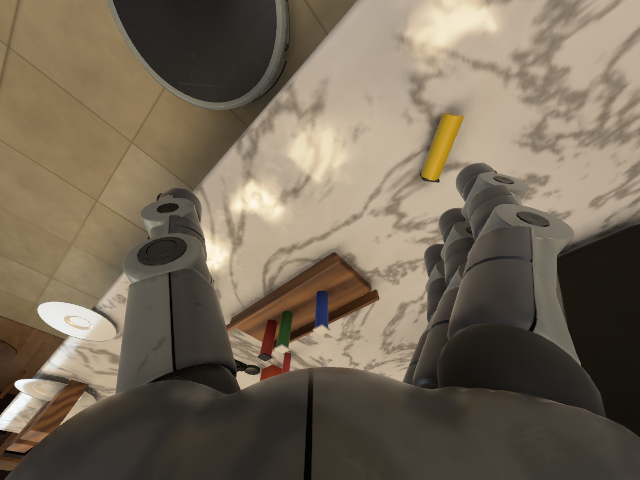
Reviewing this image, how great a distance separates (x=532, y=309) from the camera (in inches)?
1.88

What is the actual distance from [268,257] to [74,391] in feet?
3.305

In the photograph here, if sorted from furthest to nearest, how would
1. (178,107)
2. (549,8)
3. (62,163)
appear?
(62,163) → (178,107) → (549,8)

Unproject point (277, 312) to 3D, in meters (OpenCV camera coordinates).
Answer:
(-0.101, 0.173, 0.555)

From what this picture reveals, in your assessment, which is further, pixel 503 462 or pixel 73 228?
pixel 73 228

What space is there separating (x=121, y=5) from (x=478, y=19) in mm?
1120

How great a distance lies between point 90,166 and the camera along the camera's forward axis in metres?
1.381

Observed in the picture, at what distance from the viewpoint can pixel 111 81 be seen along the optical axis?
3.687ft

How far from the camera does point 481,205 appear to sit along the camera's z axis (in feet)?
0.335

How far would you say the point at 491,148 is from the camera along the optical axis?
1.116ft

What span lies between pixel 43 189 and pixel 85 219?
25.9 cm

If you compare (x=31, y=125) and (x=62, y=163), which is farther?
(x=62, y=163)

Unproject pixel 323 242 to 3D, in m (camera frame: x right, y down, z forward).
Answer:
(0.007, 0.005, 0.451)

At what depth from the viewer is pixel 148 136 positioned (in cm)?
127.2

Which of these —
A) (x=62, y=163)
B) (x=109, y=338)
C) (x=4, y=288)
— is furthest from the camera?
(x=4, y=288)

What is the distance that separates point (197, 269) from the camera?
0.098 metres

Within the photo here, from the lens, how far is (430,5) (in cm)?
25.3

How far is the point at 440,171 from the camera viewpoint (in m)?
0.338

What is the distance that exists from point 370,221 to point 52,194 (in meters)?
2.123

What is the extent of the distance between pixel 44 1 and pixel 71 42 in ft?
0.435

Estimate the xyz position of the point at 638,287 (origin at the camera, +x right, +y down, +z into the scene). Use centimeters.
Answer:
(47.5, 7.1, 34.7)

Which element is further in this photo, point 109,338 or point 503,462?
point 109,338

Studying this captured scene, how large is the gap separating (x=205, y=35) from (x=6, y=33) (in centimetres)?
101.8
